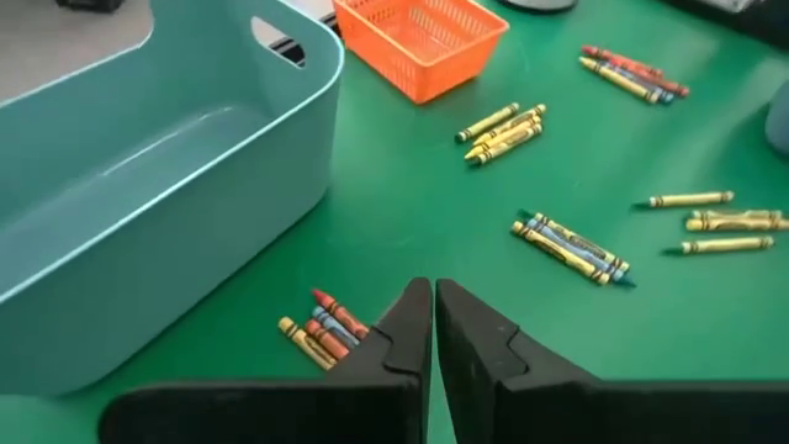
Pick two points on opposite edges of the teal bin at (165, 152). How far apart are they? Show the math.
Physical size ≈ 18.1 cm
Opposite edges: (60, 80), (222, 281)
Apparent size = √((222 - 60)² + (281 - 80)²) = 258 px
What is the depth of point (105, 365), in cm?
22.8
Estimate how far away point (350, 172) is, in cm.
34.2
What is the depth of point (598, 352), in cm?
26.8
